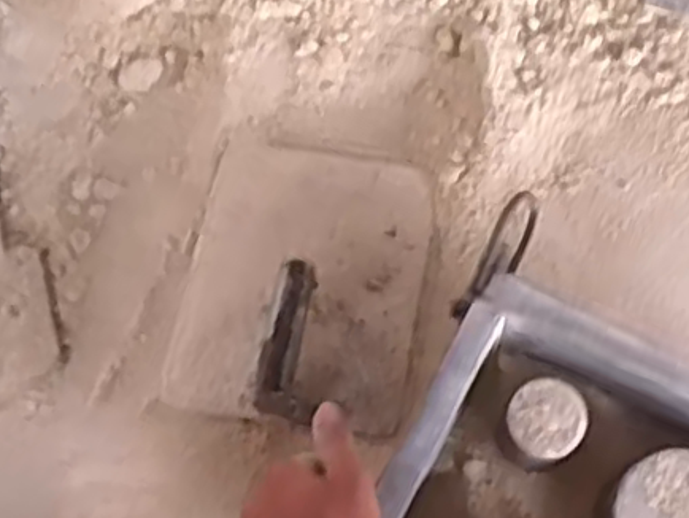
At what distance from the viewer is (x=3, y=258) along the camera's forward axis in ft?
2.311

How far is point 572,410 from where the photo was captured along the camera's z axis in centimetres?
53.2

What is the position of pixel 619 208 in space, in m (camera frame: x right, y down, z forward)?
(0.204, -0.037, 0.696)

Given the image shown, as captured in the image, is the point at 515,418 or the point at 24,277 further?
the point at 24,277

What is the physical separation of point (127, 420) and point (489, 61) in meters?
0.365

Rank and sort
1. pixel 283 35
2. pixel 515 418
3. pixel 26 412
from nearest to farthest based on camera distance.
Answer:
pixel 515 418 < pixel 26 412 < pixel 283 35

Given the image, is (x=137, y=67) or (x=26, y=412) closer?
(x=26, y=412)

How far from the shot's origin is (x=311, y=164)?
733 millimetres

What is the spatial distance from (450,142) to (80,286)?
0.288 meters

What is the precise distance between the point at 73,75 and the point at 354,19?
0.220 metres

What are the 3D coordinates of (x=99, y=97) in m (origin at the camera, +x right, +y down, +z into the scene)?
(-0.187, -0.124, 0.752)

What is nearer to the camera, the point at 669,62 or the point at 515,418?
the point at 515,418

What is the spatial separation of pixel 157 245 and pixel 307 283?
13.6cm

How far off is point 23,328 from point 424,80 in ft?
1.124

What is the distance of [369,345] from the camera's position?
67.4 centimetres

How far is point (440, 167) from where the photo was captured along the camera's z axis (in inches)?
27.95

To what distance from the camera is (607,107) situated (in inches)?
28.48

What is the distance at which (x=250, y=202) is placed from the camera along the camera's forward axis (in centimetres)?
72.1

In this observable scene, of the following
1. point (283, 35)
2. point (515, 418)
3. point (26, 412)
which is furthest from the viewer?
point (283, 35)

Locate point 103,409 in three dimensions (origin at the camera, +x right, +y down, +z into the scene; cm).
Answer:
(-16.4, 10.3, 67.7)

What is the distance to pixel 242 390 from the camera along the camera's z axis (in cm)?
67.0

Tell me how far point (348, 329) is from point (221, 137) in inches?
6.99

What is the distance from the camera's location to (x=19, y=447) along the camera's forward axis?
0.668 metres
